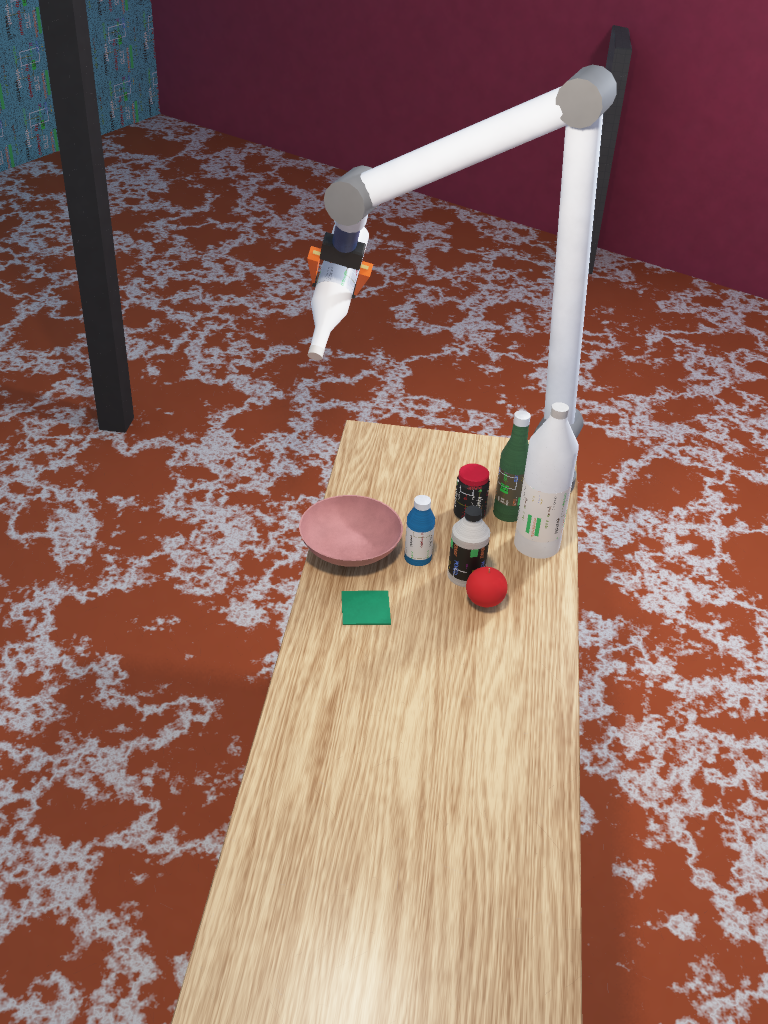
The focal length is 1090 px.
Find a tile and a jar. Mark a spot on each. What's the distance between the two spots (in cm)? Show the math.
Tile: pixel (365, 608), depth ~ 193.0 cm
Jar: pixel (471, 489), depth ~ 208.3 cm
Offset across the image ~ 29.2 cm
Depth offset = 208.3 - 193.0 = 15.3 cm
Distance = sqrt(offset across the image**2 + depth offset**2) = sqrt(29.2**2 + 15.3**2) = 33.0 cm
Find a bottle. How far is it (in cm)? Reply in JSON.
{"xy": [512, 470], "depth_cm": 206.8}
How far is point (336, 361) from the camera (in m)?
3.763
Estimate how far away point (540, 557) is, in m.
2.060
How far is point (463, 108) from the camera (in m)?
4.611
